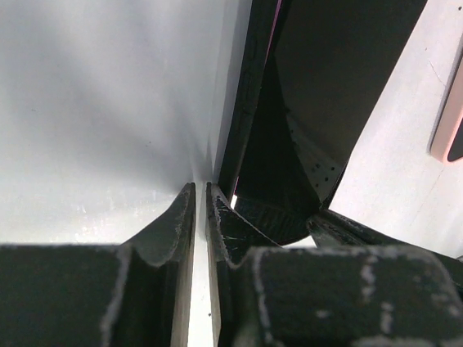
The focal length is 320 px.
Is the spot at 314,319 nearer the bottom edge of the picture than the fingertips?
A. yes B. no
A
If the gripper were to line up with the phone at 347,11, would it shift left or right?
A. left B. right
B
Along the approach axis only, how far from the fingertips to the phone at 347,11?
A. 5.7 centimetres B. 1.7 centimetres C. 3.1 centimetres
C
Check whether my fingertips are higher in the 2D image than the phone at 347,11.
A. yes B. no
B
